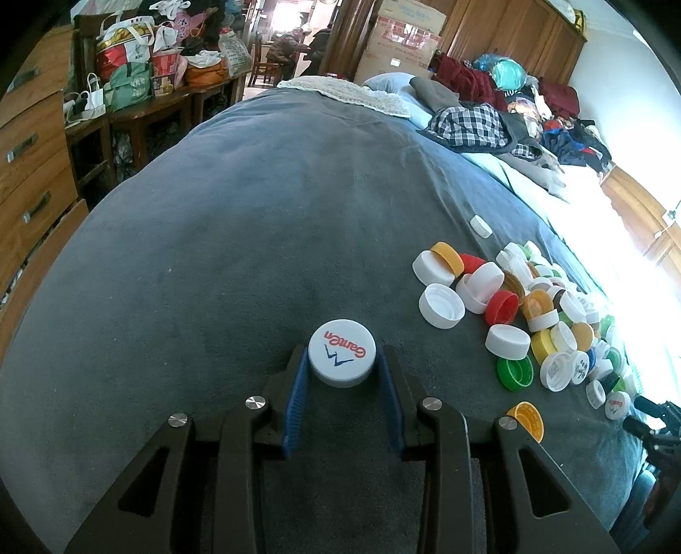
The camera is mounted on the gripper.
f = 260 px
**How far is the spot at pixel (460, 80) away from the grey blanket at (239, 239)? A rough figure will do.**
168 cm

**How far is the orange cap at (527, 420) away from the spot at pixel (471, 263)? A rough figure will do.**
12 cm

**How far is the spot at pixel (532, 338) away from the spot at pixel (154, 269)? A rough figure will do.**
27 cm

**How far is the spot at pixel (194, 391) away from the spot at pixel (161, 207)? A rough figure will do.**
13 cm

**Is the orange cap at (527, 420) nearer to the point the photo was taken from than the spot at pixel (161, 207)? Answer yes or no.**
Yes

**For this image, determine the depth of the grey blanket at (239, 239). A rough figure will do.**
15 cm

